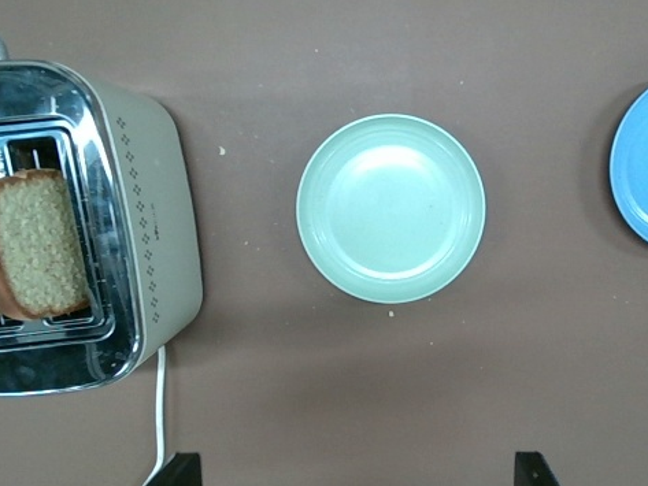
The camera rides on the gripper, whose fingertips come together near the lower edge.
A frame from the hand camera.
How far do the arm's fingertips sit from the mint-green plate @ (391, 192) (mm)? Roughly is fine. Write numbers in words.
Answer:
four hundred thirty-five millimetres
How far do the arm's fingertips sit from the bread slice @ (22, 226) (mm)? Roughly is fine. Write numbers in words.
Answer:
three hundred thirty millimetres
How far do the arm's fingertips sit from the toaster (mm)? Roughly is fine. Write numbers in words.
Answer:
three hundred sixty-nine millimetres
